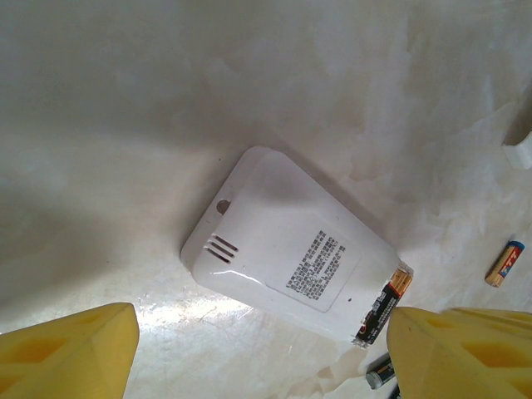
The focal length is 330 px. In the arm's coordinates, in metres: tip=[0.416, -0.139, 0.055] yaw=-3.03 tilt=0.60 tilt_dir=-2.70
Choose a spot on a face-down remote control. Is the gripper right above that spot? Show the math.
Face-down remote control: pixel (283, 250)
Where the gripper would land: (228, 288)
Gap right in the image ~ 0.021 m
Gap up in the image ~ 0.010 m
Image right, in the arm's axes = (cos(yaw), sin(yaw)) = (cos(-3.03), sin(-3.03)) = (-0.994, -0.111)
Image up, in the arm's axes = (-sin(yaw), cos(yaw)) = (0.111, -0.994)
Move = gap right * image right + gap up * image up = 0.021 * (-0.994, -0.111) + 0.010 * (0.111, -0.994) = (-0.020, -0.012) m
Target = tip + move = (0.416, -0.139) + (-0.020, -0.012) = (0.396, -0.151) m
Length of the move = sqrt((-0.020)**2 + (-0.012)**2) = 0.023 m
Lined up (within 0.02 m)? 0.023 >= 0.02, so no
